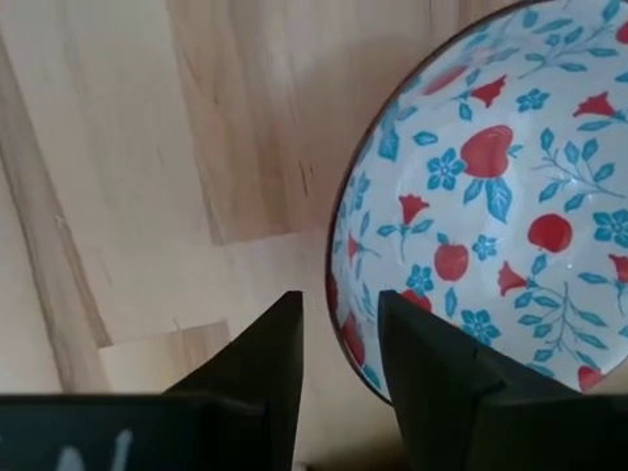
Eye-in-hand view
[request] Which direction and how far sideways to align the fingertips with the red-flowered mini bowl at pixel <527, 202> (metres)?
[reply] right 0.072 metres
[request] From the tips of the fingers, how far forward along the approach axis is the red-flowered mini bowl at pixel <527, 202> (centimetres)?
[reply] 5.5 centimetres
